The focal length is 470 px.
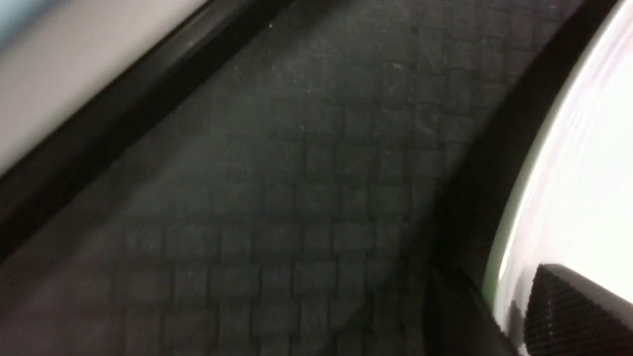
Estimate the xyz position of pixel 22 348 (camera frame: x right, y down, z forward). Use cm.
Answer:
(-6.3, 3.7, 10.0)

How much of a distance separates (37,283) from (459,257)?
10.6cm

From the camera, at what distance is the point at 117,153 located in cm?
10.6

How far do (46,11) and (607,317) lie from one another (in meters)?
0.127

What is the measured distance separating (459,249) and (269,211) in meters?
0.056

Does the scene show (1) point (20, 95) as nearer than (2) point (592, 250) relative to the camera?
Yes

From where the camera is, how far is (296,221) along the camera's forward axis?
0.400ft

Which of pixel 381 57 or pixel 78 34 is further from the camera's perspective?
pixel 381 57

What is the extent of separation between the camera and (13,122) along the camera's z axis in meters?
0.096

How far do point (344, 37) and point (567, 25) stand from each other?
0.077m

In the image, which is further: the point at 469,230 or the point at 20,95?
the point at 469,230

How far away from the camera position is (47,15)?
9.8cm

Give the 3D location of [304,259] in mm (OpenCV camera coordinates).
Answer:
(-3, 21, 123)

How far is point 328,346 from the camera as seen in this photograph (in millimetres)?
126

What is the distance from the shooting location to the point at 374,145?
129 mm

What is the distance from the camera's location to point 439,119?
0.136 meters

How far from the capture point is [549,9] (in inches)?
5.86

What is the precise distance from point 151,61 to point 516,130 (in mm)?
103

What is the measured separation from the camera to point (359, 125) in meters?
0.127

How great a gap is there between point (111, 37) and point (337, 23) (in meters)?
0.055

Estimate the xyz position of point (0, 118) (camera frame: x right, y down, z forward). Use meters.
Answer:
(-0.064, -0.012, 0.095)
